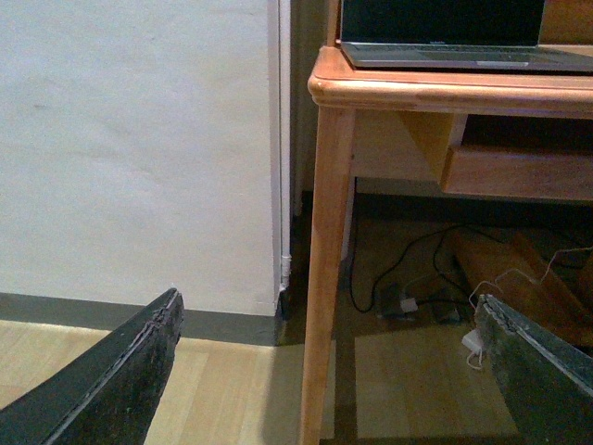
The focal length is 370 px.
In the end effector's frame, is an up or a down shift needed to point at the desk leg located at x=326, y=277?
down
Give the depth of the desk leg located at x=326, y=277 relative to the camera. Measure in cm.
48.1 cm
